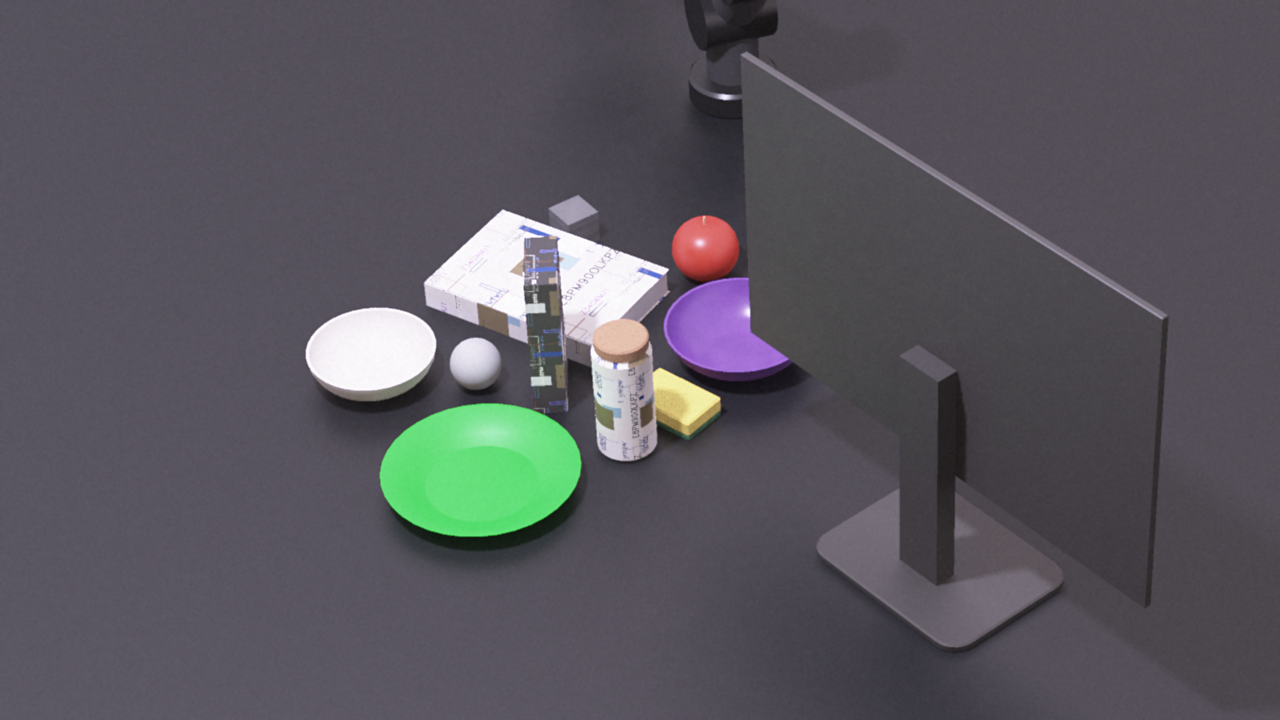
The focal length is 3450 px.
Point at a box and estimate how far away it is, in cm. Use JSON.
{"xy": [545, 324], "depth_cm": 369.0}
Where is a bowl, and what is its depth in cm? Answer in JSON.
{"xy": [371, 353], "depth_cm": 385.8}
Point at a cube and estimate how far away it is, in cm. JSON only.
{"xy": [576, 219], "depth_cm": 397.1}
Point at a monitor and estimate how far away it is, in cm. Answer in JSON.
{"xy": [953, 368], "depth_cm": 336.1}
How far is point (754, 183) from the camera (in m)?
3.498
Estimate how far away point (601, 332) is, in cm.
363.1
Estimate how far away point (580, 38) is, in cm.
433.1
